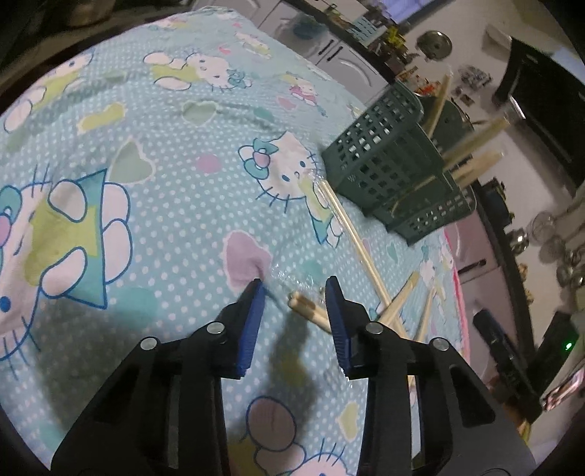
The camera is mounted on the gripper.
Depth-wise, the point at 419,60 or the point at 339,407: which comes first?
The point at 339,407 is closest.
Depth of the point at 265,245 from the viewer, in millimetres?
Estimated at 134 millimeters.
How far off is the point at 355,374 from whoever took this picture, in millimetres?
I'd estimate 64 millimeters.
Depth to the point at 260,248, please. I need it in millimetres.
Its depth is about 131 millimeters.
Distance between the point at 265,245 and the point at 355,374 please
I need it in millimetres.
90 millimeters
